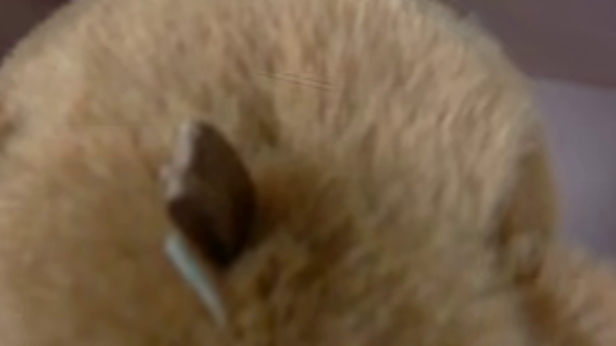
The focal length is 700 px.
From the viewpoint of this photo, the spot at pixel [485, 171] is 0.076 metres away.
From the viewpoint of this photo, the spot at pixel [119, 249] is 0.068 metres away.
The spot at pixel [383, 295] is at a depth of 0.067 metres.
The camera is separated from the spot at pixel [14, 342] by 0.064 metres.
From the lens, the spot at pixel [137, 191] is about 0.071 metres away.
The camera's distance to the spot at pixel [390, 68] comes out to 0.079 metres.
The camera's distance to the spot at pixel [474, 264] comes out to 0.071 metres.
